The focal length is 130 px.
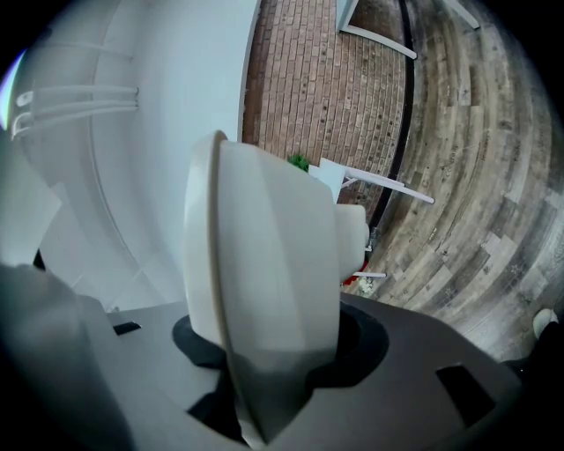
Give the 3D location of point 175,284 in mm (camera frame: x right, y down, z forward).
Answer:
(-2356, 1376, 2386)

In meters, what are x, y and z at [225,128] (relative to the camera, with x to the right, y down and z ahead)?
(-0.434, -0.750, 0.867)

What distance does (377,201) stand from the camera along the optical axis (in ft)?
3.645

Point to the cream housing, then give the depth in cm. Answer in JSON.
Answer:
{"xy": [264, 282], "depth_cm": 4.5}

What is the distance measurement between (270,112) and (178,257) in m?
2.325

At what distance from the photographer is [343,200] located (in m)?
1.164

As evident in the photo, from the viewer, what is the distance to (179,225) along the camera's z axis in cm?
144.8

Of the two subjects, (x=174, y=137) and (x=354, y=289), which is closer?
(x=174, y=137)

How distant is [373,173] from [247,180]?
1.236m

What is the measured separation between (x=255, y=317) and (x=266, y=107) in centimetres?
127.6

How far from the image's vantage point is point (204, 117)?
0.826 m

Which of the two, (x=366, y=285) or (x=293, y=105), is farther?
(x=366, y=285)

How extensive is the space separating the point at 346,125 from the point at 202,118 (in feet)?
3.839

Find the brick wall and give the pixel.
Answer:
[300, 79]

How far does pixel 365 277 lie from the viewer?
47.13 inches

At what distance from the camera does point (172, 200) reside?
1274 millimetres

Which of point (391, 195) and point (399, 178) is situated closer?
point (399, 178)

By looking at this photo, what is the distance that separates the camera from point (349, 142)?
914mm

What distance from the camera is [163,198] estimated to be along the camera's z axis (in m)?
1.277
